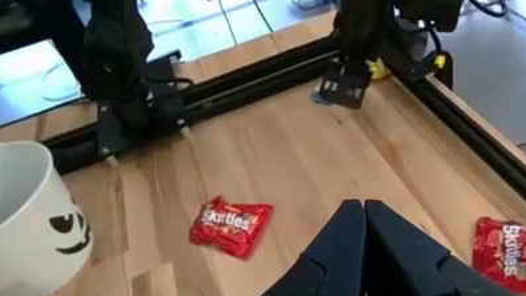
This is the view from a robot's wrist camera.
Question: Would you mind estimating how wide the red candy at pixel 228,226 is? Report lengths in m.
Answer: approximately 0.052 metres

Question: Find the distance between the red candy at pixel 228,226 and the camera. Report lengths in m.
Answer: approximately 0.470 metres

